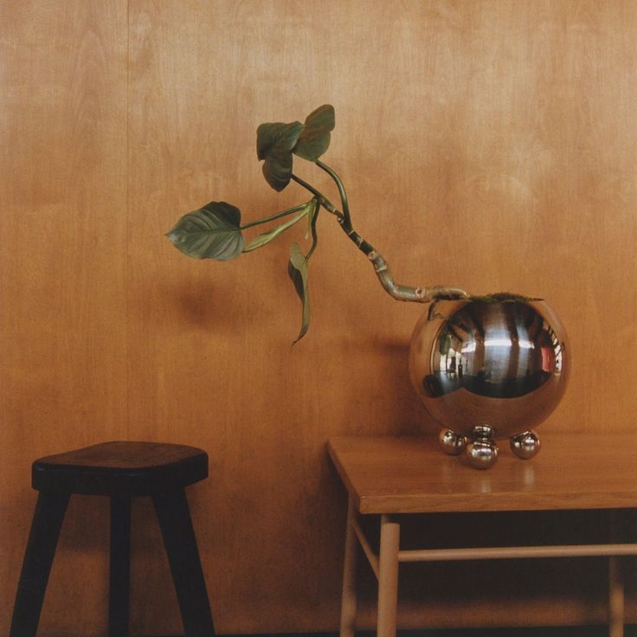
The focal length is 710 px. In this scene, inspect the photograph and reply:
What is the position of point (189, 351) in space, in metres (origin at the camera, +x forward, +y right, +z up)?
(1.66, -0.30, -0.08)

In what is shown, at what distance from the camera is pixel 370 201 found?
1.68 metres

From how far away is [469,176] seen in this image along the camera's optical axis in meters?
1.70

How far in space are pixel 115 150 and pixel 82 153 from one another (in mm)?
75

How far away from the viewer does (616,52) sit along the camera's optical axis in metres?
1.71

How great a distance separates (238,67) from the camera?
5.39 ft

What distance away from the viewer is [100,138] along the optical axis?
163 cm

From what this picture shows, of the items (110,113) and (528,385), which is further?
(110,113)

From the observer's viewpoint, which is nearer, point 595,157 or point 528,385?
point 528,385

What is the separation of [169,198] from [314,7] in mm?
555

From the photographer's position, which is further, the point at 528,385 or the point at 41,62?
the point at 41,62

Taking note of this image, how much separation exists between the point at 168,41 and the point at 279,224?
498mm

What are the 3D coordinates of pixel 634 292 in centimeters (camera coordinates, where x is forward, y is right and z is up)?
(173, 77, 6)

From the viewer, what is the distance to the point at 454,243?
1.70 m

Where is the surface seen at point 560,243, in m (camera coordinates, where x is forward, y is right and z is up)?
(1.72, 0.58, 0.18)

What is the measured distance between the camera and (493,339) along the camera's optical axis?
1312 millimetres

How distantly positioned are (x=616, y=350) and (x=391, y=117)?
2.57ft

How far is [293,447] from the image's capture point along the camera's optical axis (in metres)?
1.69

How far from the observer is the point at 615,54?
1.71 meters

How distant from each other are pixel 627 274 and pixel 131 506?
4.30ft

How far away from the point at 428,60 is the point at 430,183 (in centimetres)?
29
